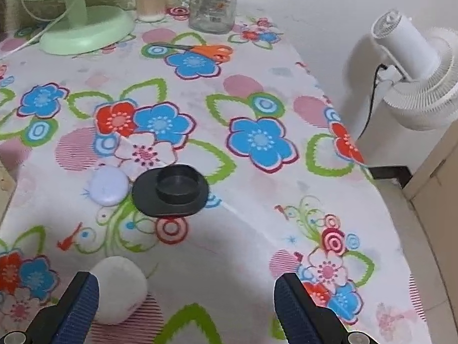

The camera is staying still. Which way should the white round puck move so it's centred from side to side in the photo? right
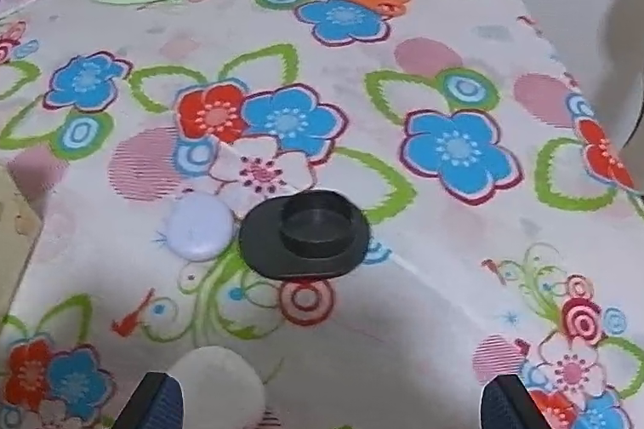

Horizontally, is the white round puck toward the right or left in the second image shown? left
